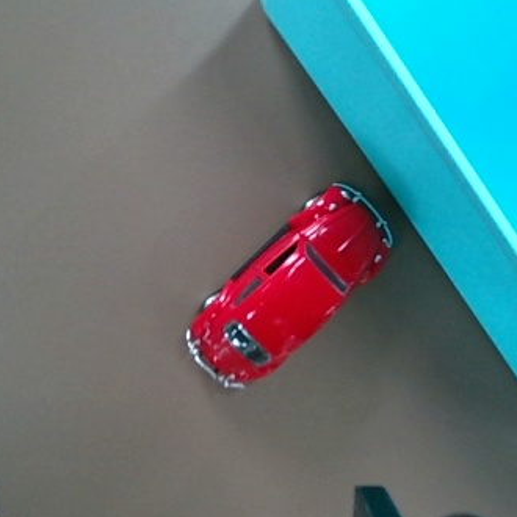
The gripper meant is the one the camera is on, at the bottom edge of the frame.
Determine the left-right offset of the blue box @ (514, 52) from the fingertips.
160 mm to the right
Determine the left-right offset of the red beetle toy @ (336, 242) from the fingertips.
63 mm to the right
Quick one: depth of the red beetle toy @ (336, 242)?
270 mm
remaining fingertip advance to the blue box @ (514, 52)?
155 mm
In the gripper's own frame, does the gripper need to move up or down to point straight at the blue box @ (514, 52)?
up
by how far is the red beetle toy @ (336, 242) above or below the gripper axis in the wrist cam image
62 mm up
